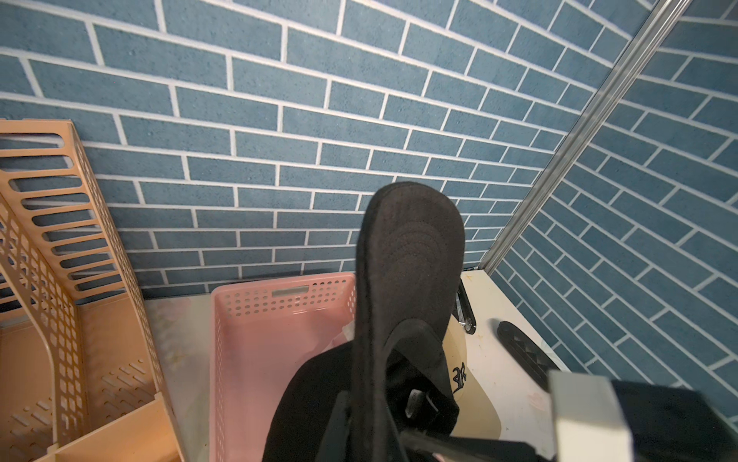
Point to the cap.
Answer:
[474,402]

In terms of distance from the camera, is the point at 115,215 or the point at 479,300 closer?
the point at 115,215

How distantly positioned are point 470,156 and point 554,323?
454 millimetres

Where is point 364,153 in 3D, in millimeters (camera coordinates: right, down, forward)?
(6, -149, 439)

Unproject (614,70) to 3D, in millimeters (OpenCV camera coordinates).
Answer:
(489, -319, 499)

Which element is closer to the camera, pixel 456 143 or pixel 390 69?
pixel 390 69

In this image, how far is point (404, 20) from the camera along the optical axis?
339 millimetres

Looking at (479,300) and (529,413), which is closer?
(529,413)

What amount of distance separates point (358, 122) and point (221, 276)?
1.212ft

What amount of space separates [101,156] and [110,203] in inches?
2.56

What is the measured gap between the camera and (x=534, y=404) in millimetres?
502

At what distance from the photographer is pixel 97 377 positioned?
1.176ft

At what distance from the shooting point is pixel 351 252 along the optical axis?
1.900 ft

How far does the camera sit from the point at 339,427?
2.96 inches

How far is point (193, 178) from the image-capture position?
0.374 meters

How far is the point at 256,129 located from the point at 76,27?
176mm

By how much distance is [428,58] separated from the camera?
37.8 centimetres

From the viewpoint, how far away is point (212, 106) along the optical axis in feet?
1.077
